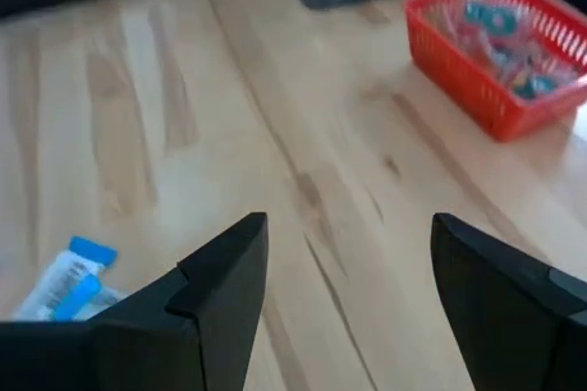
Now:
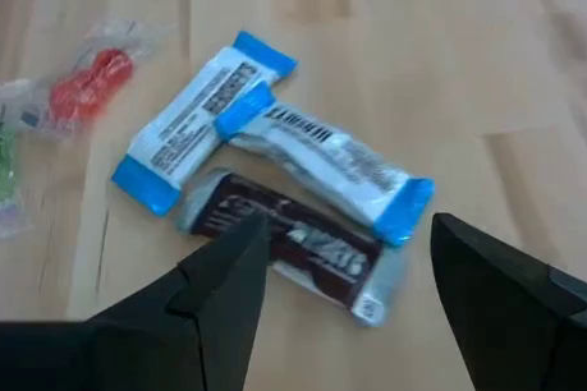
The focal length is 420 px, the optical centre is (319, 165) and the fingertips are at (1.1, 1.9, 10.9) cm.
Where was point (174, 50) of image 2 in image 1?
[23, 261]
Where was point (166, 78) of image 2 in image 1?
[18, 284]
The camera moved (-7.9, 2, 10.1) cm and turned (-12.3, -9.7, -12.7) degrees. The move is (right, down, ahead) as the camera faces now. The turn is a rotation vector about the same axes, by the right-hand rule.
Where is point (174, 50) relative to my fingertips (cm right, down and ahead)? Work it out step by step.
In image 1: (23, 261)
Lens distortion: small
Corrected for the turn = (23, 261) rotated by (12.3, 9.7, 12.7) degrees = (118, 112)
Shift in y = 112 - 50 = 62 px
Pixels from centre = 112 - 165 = -53 px
Depth = (focal length * move down - pixels from centre * move ahead) / shift = (420 * 2 - (-53) * 10.1) / 62 = (840 - (-535.3)) / 62 = 1375.3 / 62 = 22.2 cm
Right of the camera = (x - centre x) * depth / focal length = (174 - 319) * 22.2 / 420 = -7.7 cm
Down from the camera = (y - centre y) * depth / focal length = (50 - 165) * 22.2 / 420 = -6.1 cm
From the fingertips = (right, down, depth) - fingertips = (-7.7, -6.1, 22.2) - (1.1, 1.9, 10.9) = (-8.8, -8.0, 11.3) cm
Between the fingers? no
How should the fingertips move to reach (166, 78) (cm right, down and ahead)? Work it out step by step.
In image 1: (18, 284)
Lens distortion: too large to triangulate
Estimated depth: about 20.7 cm
Right of the camera = (x - centre x) * depth / focal length = (166 - 319) * 20.7 / 420 = -7.5 cm
Down from the camera = (y - centre y) * depth / focal length = (78 - 165) * 20.7 / 420 = -4.3 cm
From the fingertips = (right, down, depth) - fingertips = (-7.5, -4.3, 20.7) - (1.1, 1.9, 10.9) = (-8.6, -6.2, 9.8) cm
Between the fingers? no
